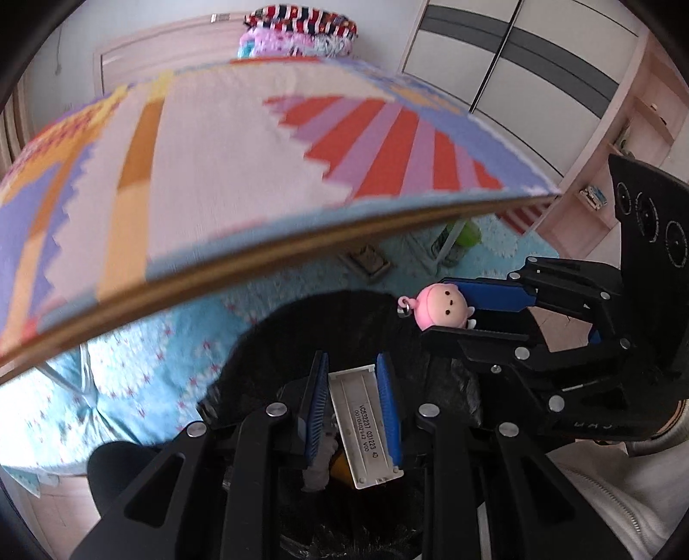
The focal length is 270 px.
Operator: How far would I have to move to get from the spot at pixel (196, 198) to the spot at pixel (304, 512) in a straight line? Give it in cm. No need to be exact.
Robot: 25 cm
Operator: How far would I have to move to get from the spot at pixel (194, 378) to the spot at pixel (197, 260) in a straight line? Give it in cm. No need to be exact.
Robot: 28 cm
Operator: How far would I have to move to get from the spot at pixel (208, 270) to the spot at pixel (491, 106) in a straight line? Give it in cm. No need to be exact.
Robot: 200 cm
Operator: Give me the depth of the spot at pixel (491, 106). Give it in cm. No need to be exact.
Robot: 127 cm
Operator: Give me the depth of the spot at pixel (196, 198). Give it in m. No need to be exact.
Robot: 0.11 m
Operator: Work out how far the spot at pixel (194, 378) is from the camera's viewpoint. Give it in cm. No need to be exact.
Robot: 29 cm
